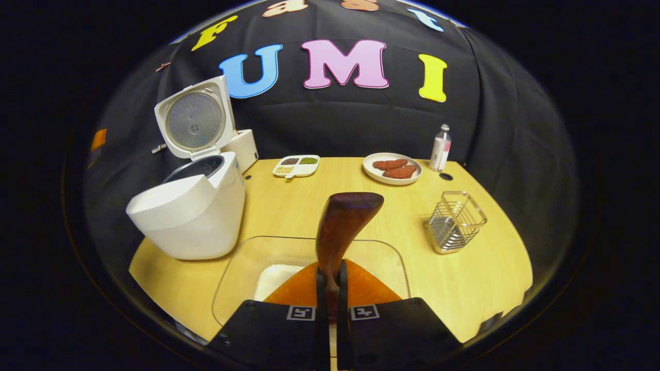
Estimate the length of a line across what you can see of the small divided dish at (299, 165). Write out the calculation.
Actual size ≈ 16.2 cm
Edge pixels: (273, 168), (318, 164)
Size in the image = √((318 − 273)² + (168 − 164)²) = 45 px
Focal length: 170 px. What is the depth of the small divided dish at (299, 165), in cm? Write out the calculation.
Depth = focal length × actual size ÷ size in the image = 170 × 16.2 ÷ 45 = 61.2 cm
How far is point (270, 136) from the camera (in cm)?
68.3
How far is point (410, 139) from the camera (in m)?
0.667
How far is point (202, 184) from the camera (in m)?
0.201
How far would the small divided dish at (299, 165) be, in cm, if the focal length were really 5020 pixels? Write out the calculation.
Depth = focal length × actual size ÷ size in the image = 5020 × 16.2 ÷ 45 = 1807.2 cm
